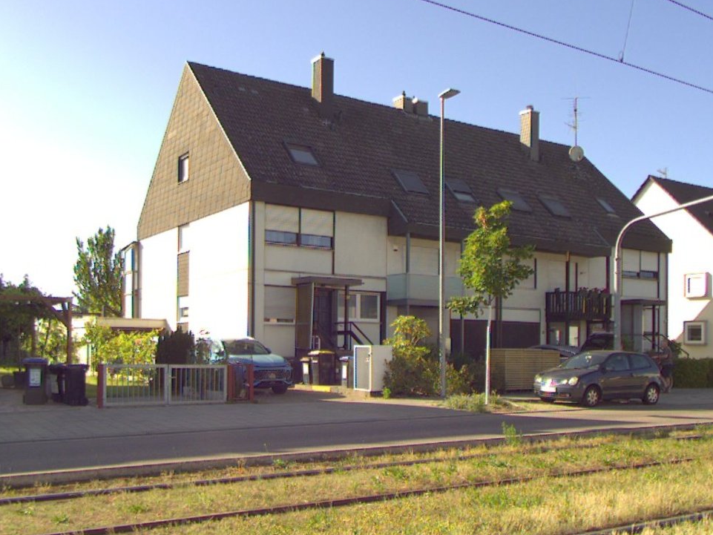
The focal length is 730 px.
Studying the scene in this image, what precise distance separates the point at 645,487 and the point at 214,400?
11.3 meters

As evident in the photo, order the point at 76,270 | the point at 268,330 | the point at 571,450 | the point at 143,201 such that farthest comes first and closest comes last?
the point at 76,270, the point at 143,201, the point at 268,330, the point at 571,450

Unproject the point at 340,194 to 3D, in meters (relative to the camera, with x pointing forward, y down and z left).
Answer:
(27.34, -2.54, 0.64)

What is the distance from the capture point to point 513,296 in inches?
1291

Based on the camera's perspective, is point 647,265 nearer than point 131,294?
No

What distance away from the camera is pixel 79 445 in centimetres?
1009

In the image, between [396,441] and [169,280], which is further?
[169,280]

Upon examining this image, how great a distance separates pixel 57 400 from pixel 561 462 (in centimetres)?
1150

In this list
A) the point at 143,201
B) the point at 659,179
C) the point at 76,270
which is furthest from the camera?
the point at 659,179

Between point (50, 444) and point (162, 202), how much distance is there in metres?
22.4

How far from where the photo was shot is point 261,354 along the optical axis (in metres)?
20.8

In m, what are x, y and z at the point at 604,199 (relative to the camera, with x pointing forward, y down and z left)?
(39.30, -3.24, -12.45)

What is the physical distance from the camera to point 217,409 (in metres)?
15.3

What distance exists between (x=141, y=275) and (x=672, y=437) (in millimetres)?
26348

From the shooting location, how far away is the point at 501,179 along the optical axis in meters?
35.4

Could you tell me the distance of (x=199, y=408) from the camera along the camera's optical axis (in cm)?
1515

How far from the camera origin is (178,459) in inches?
326

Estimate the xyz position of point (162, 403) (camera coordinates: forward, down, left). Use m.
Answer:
(15.95, 2.94, 4.40)

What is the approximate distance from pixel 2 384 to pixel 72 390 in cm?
510

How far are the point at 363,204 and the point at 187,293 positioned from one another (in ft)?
25.3

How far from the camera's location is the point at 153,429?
488 inches

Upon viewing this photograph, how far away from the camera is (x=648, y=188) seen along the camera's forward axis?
47109 mm

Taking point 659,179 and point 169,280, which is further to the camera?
point 659,179
